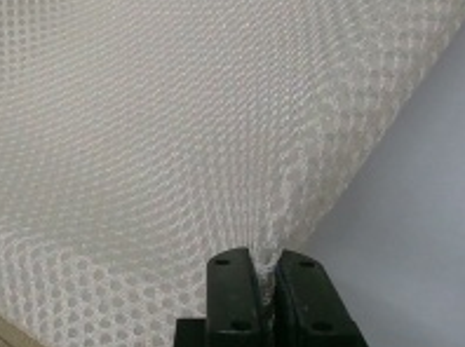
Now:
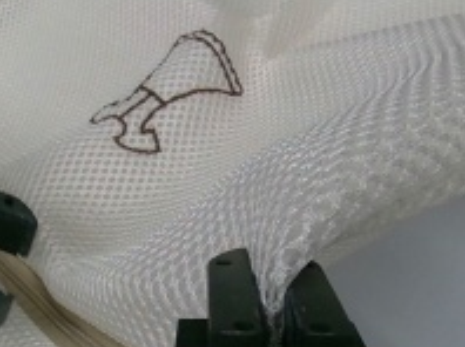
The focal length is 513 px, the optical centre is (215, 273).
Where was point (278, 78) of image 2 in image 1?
out of view
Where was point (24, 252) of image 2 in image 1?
moved
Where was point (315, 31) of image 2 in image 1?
out of view
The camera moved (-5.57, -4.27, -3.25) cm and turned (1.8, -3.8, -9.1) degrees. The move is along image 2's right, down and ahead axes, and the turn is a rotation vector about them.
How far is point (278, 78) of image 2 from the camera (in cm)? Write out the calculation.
Match in image 1: out of view, so can't triangulate
Estimated depth ≈ 25.2 cm
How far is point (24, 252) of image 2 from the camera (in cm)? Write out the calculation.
Match in image 1: it moved, so can't triangulate
Estimated depth ≈ 17.6 cm
